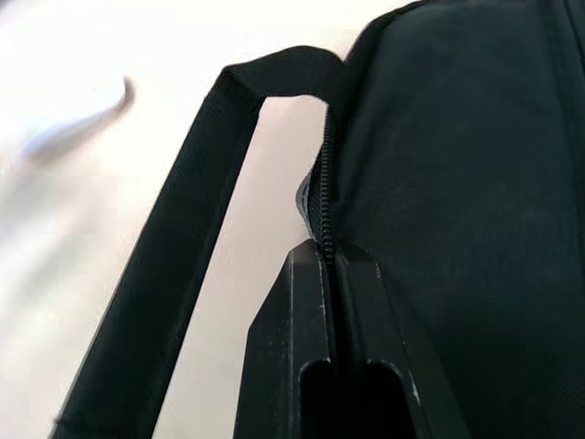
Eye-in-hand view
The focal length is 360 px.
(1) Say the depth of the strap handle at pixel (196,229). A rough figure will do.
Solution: Looks like 9cm.
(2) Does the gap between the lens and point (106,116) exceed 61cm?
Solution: Nope.
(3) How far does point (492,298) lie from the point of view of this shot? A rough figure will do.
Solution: Around 9cm.
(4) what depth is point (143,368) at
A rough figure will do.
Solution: It's roughly 7cm from the lens.
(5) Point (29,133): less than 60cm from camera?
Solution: Yep.
